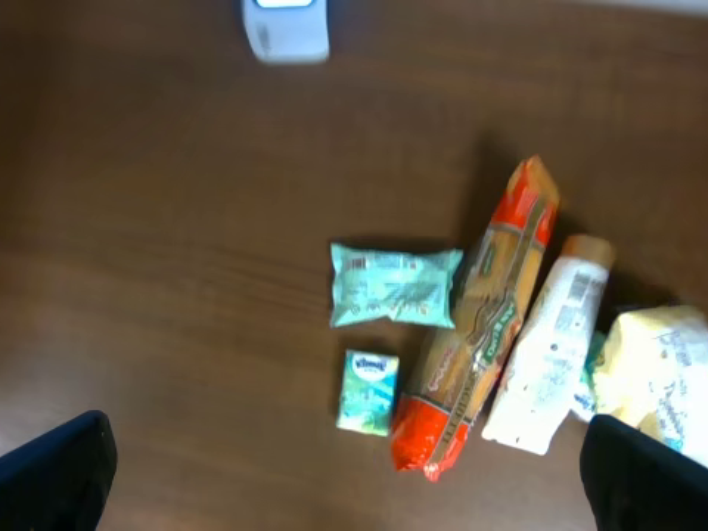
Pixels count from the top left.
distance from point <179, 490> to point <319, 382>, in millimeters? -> 177
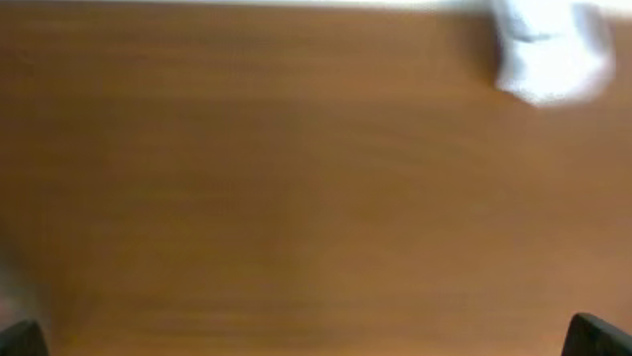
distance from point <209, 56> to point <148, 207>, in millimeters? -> 202
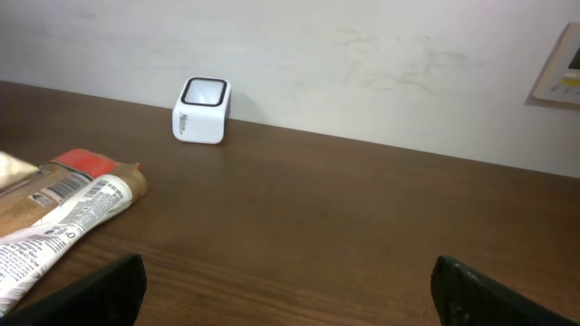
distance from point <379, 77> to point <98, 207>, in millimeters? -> 499
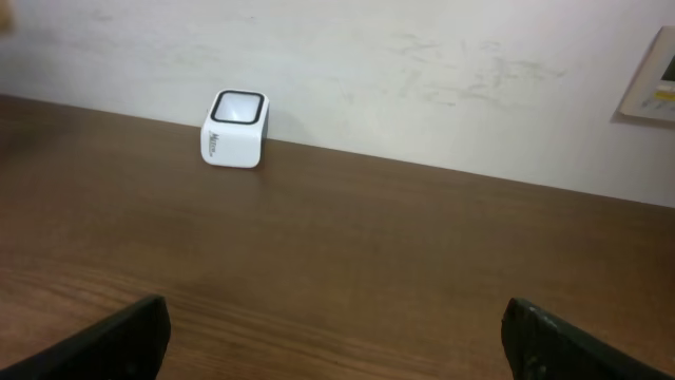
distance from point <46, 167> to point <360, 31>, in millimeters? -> 500
